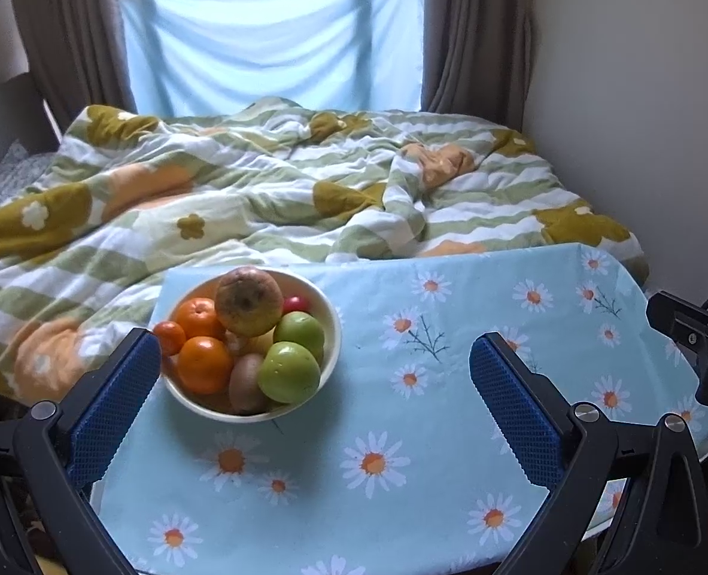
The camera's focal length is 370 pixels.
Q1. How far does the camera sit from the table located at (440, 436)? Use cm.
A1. ~34.5 centimeters

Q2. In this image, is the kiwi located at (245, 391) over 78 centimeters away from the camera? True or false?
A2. False

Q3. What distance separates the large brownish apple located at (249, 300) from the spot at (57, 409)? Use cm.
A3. ~29.5 centimeters

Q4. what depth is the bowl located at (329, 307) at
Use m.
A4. ~0.408 meters

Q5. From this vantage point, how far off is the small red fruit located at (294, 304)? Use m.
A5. ~0.418 meters

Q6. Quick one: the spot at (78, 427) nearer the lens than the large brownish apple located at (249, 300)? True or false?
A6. True

